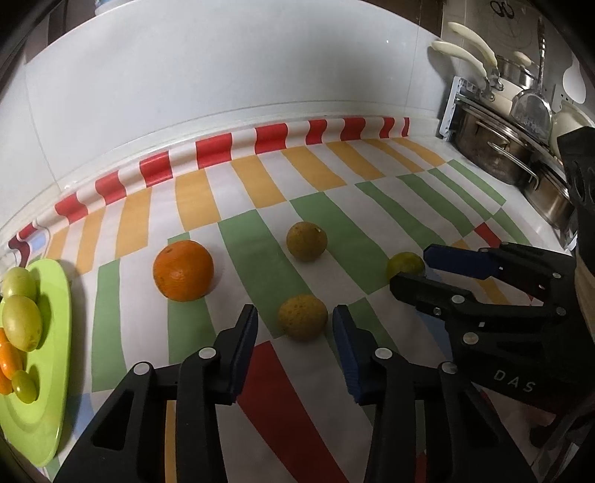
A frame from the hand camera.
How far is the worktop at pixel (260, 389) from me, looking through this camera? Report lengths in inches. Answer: 4.3 inches.
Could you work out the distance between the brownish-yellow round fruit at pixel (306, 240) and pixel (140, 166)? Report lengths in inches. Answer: 8.3 inches.
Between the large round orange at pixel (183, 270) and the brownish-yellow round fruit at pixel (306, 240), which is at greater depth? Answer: The brownish-yellow round fruit.
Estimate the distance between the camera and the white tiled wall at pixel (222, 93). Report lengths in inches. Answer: 8.5 inches.
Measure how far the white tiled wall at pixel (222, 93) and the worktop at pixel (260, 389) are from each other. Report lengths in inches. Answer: 11.7 inches.
